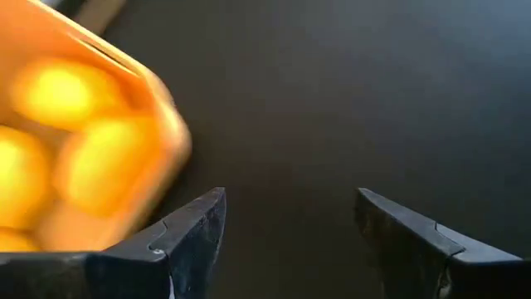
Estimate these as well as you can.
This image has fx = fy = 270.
horizontal and vertical gripper correction for the yellow lemon located at (65, 92) (millimetres; count right and up as positive): -147, +32
the yellow lemon located at (65, 92) along-axis offset from the gripper tips (millimetres): 84
